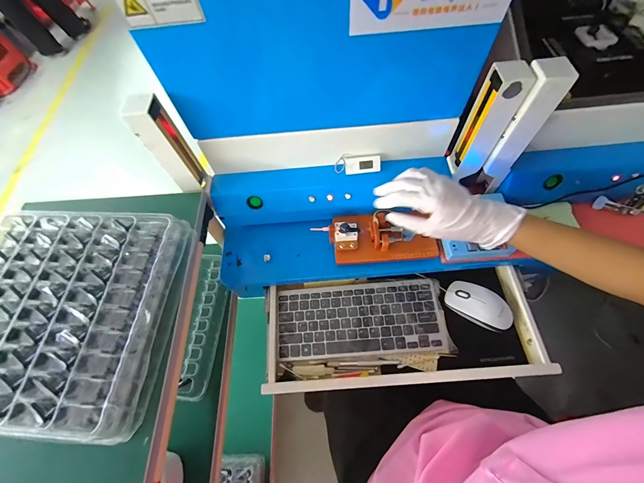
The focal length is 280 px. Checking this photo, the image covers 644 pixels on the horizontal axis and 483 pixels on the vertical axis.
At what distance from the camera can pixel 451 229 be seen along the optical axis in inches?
14.10

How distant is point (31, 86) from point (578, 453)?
283.8 cm

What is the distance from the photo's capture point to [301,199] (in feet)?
1.533

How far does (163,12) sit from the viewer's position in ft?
0.903

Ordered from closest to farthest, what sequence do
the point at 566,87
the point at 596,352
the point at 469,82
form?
1. the point at 566,87
2. the point at 469,82
3. the point at 596,352

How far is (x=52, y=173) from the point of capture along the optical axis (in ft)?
4.834

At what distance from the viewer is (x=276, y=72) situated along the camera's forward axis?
1.200 ft

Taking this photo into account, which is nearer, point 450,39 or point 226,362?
point 450,39

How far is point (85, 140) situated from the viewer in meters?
1.564

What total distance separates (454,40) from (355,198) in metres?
0.233

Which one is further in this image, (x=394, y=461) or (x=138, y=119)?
(x=394, y=461)

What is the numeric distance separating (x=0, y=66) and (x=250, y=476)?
262.7cm

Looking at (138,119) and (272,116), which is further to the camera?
(272,116)

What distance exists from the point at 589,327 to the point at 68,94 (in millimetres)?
2710

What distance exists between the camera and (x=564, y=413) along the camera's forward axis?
96.0 centimetres

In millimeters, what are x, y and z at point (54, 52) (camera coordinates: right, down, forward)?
(-1775, -1256, 1889)

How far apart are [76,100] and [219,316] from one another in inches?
73.93

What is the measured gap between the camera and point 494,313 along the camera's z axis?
18.03 inches

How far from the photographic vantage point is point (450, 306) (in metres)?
0.483

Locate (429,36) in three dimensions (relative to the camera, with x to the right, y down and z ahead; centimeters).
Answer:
(11.8, -22.5, 31.3)

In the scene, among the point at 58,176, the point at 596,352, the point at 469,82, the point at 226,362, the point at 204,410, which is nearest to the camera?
the point at 469,82

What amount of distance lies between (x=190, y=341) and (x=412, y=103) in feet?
1.732

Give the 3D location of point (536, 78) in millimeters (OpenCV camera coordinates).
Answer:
(237, -179, 313)
